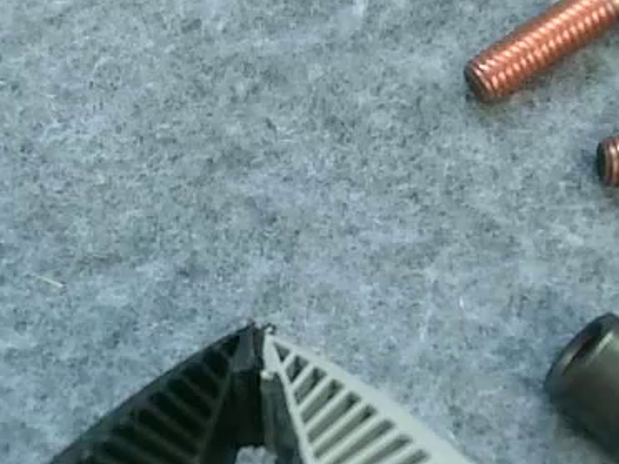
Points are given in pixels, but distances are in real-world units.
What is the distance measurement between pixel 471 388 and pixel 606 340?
0.025 m

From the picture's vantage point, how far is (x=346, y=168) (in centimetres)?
14.3

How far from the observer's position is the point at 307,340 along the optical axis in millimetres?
140

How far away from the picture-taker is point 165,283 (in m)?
0.143

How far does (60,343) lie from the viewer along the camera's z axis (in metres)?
0.143

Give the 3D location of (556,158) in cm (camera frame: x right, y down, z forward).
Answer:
(4.6, -1.4, 14.1)

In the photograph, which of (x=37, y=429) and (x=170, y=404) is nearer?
(x=170, y=404)

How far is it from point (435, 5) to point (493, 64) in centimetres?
1.9

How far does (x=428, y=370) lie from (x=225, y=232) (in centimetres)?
4.6

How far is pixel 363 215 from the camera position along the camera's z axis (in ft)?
0.466

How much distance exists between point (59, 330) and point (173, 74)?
0.178 feet

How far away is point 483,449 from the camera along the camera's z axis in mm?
135

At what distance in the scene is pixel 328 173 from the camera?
143mm

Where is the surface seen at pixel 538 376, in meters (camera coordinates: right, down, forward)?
(0.041, 0.026, 0.136)

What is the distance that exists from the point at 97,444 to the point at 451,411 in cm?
6.7

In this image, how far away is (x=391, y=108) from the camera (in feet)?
0.473

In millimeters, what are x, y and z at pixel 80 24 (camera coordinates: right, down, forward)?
(-46, -42, 151)

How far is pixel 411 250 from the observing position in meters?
0.141

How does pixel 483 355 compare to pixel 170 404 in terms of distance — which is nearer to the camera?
pixel 170 404

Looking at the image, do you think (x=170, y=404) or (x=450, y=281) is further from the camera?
(x=450, y=281)
